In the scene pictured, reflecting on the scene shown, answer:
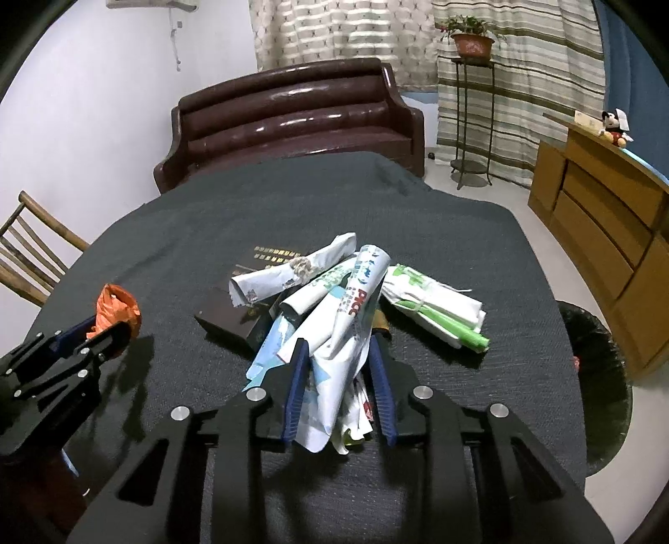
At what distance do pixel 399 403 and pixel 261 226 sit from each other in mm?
252

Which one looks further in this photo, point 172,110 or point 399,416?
point 172,110

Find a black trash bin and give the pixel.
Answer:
(598, 377)

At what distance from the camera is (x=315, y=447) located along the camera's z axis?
0.087 metres

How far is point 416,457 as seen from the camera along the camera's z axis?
0.099 metres

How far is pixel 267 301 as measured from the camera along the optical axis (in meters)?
0.157

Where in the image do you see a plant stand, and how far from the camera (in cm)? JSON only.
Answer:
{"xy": [466, 167], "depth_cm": 152.2}

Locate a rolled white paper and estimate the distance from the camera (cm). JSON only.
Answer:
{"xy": [289, 272], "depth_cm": 15.6}

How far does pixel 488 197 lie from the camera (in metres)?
1.431

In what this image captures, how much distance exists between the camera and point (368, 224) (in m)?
0.249

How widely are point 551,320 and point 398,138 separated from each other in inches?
65.27

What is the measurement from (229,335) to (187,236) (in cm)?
21.0

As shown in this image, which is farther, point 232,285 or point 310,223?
point 310,223

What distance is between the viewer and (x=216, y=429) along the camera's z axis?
0.201 feet

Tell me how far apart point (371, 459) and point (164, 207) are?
552 mm

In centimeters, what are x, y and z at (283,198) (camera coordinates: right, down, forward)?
(-7.4, -11.0, 32.4)

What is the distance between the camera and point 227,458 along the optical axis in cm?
4.7

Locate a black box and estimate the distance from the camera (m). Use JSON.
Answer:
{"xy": [231, 320], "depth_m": 0.154}

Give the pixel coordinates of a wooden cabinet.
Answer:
(606,218)

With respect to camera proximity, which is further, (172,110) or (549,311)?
(172,110)

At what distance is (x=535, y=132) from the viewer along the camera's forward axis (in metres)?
1.170

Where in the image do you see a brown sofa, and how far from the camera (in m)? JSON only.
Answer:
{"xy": [293, 121], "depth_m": 1.642}

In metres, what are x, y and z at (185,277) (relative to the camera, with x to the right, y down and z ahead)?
(-0.156, -0.004, 0.228)
